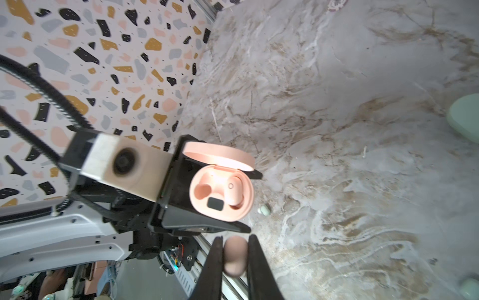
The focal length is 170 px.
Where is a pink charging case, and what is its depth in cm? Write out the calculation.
Position in the image: (222, 194)
Endpoints: (217, 219), (218, 145)
Size in the image = √((218 − 217)² + (219 − 145)²) = 74 px
Real size ≈ 5.8 cm
Distance from the camera = focal length × real size ÷ size in the image = 170 × 5.8 ÷ 74 = 13.3 cm
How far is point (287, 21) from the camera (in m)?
0.447
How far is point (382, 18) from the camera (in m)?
0.304
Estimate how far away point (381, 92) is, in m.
0.278
